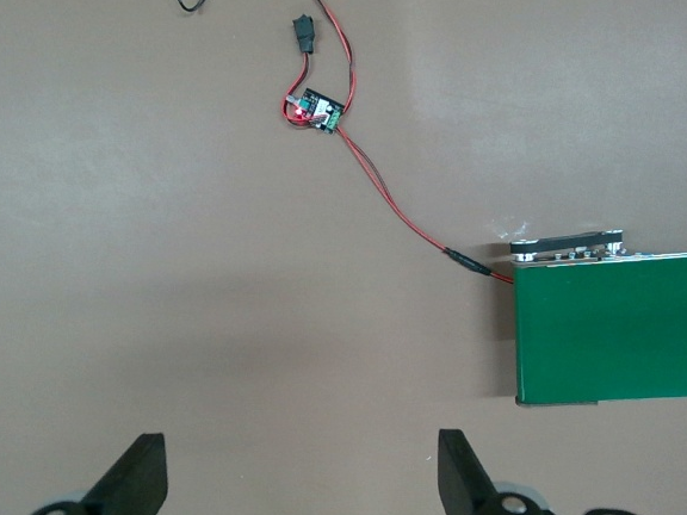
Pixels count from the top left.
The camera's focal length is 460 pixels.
[request] In the approach direction, what's the distance between the fingertips and the small circuit board at <323, 112>? (Unit: cm)
[reply] Approximately 37.5 cm.
